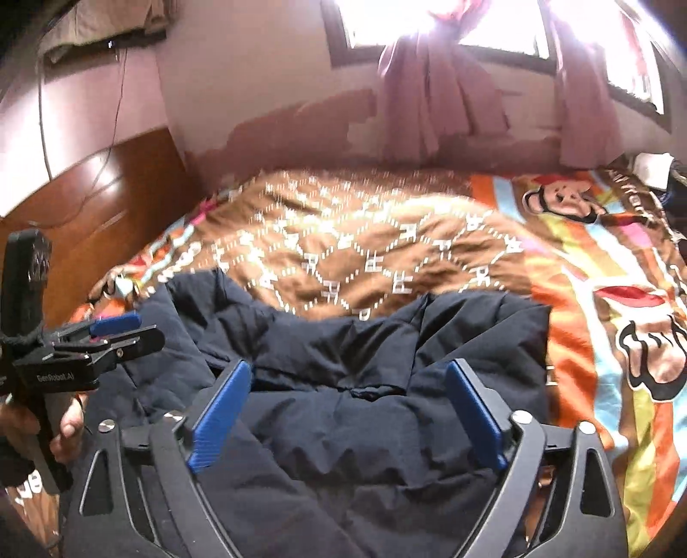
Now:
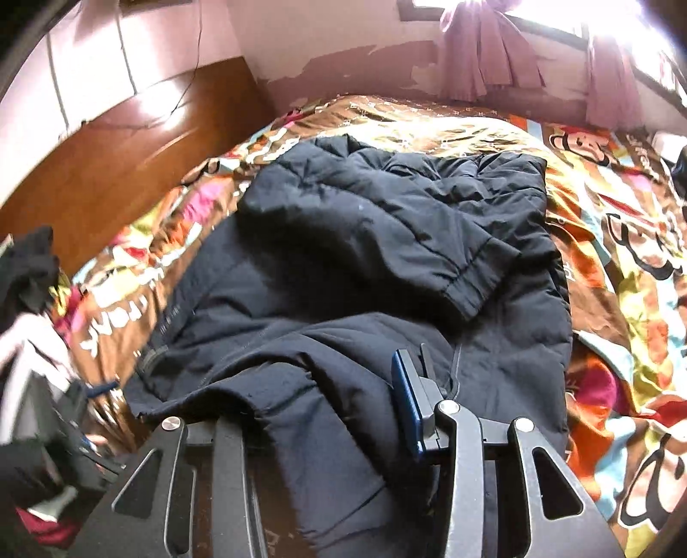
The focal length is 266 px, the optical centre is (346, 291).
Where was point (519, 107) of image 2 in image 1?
[481, 161]
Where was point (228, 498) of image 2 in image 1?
on the gripper
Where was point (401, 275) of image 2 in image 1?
out of view
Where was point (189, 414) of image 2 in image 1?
on the gripper
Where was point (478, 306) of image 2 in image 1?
out of view
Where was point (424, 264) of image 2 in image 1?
out of view
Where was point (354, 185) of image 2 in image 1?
hidden
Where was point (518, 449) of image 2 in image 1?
on the gripper
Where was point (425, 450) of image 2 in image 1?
on the gripper
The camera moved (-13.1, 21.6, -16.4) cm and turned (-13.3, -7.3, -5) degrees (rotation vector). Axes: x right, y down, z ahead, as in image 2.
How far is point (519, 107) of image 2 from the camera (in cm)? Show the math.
Match in image 1: (481, 161)
Lens distortion: too large to triangulate
Estimated depth ≈ 84.1 cm
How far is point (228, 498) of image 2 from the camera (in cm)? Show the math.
Match in image 1: it moves with the camera, so can't triangulate
Estimated depth ≈ 4.0 cm
